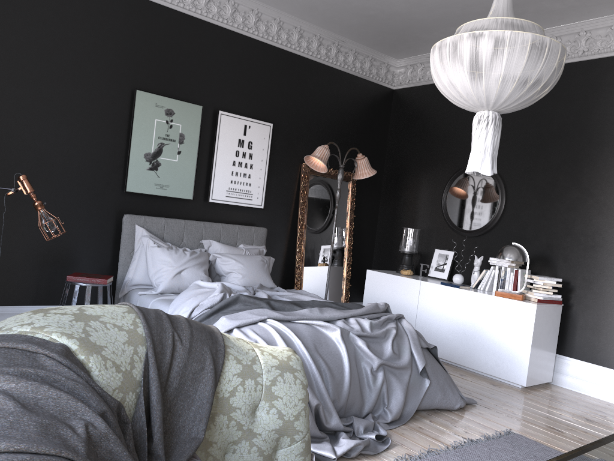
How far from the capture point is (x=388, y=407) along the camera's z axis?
13.3ft

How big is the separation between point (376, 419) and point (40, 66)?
4322 mm

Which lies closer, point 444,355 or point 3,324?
point 3,324

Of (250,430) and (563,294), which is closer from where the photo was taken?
(250,430)

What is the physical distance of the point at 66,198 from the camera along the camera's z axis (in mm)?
5213

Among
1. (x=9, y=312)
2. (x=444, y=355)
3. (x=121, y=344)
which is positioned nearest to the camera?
(x=121, y=344)

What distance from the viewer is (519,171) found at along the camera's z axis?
627 centimetres

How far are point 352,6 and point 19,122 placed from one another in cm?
370

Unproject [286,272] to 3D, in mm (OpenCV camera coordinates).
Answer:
(-265, 409, 7010)

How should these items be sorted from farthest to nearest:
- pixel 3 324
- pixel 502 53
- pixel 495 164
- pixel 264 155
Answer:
pixel 264 155 → pixel 495 164 → pixel 502 53 → pixel 3 324

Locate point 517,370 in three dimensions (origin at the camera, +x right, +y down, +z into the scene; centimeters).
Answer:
(216, 132, 544)

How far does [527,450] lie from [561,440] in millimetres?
488

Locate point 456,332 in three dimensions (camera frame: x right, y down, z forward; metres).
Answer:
(1.69, 1.04, 6.04)

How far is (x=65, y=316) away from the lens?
1415mm

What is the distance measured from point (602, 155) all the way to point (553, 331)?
1917mm

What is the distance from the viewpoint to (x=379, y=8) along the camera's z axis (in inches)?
236

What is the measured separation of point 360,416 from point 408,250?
3553 millimetres

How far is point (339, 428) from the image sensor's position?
355 cm

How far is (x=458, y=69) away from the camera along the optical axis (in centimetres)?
303

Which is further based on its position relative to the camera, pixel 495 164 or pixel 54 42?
pixel 54 42

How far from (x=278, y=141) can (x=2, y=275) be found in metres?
3.43

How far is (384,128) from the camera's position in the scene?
7.85 metres

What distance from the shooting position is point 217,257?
18.9 feet
